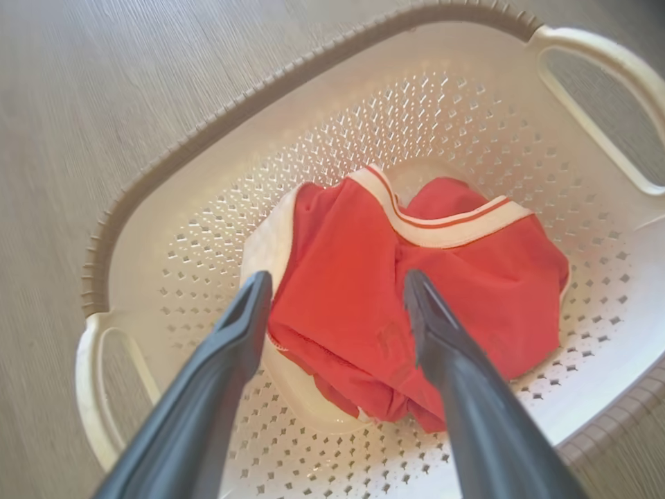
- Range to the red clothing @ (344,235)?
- 8.8 in.
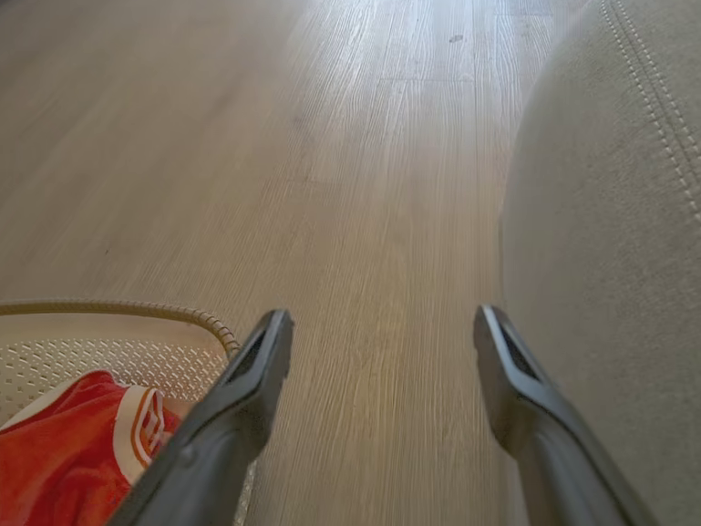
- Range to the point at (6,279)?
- 25.1 in.
